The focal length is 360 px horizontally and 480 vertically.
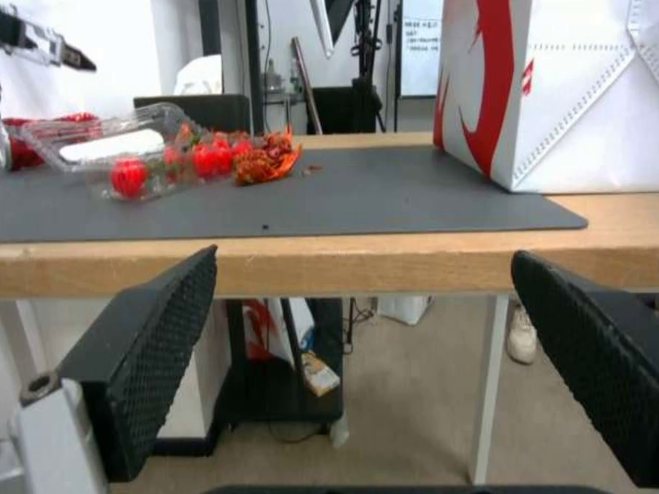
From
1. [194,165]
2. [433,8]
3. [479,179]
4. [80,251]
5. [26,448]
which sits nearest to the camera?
[26,448]

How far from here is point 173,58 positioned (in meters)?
0.922

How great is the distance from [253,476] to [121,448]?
113.6 centimetres

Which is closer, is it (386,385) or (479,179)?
(479,179)

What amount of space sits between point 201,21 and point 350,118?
6.024 feet

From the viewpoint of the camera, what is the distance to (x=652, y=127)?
0.306 m

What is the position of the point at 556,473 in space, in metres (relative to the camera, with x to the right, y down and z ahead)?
(0.673, 0.506, 1.042)

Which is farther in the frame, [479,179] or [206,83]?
[206,83]

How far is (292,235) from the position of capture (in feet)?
0.854

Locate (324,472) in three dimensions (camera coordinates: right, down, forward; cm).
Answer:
(-1.7, 52.1, 109.5)

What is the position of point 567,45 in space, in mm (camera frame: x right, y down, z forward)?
(201, -128, 292)

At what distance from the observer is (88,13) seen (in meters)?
0.793

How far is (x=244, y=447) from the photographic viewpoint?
116.8cm

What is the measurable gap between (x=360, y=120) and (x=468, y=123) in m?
1.910

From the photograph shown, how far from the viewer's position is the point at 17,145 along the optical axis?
1.743 feet

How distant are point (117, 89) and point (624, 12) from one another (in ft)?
3.083

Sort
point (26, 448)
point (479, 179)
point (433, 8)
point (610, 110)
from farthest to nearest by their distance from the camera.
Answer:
point (433, 8) > point (479, 179) > point (610, 110) > point (26, 448)

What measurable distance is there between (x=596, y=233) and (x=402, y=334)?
1.472 metres

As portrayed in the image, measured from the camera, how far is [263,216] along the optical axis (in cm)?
30.2

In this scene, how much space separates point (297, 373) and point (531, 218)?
3.582 ft

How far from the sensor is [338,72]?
2.726 m

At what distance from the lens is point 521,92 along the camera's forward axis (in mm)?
302

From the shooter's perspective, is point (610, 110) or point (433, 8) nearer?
point (610, 110)
